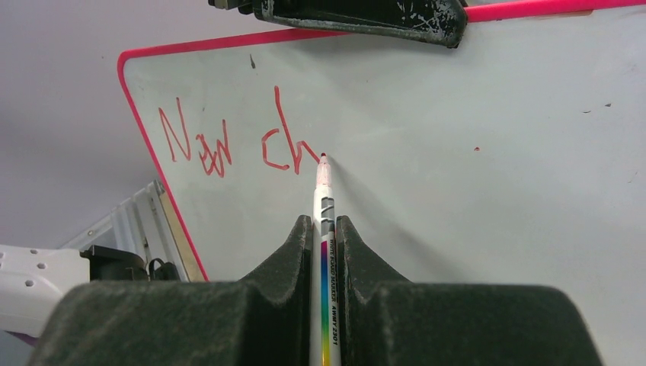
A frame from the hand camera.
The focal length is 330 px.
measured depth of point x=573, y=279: 6 in.
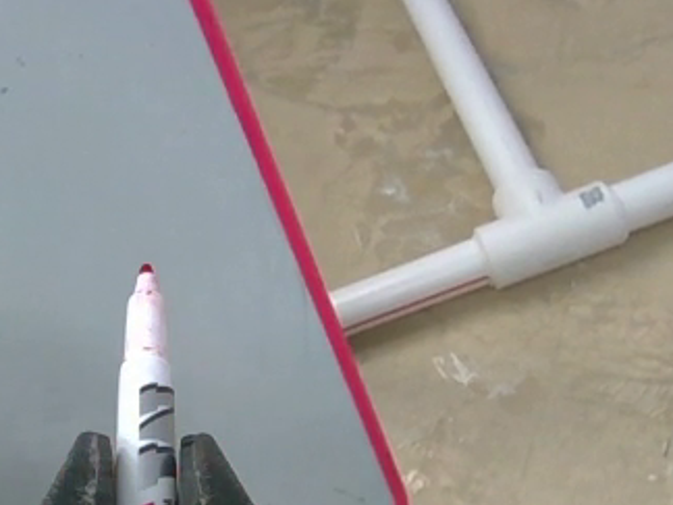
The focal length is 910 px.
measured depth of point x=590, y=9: 24 in.
